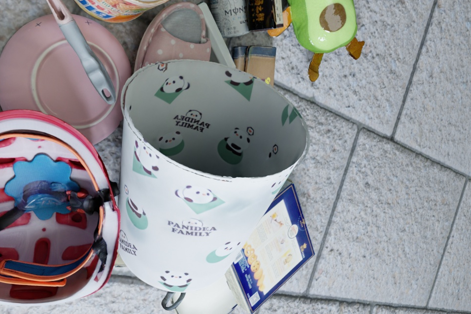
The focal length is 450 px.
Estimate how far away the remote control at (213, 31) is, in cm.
73.0
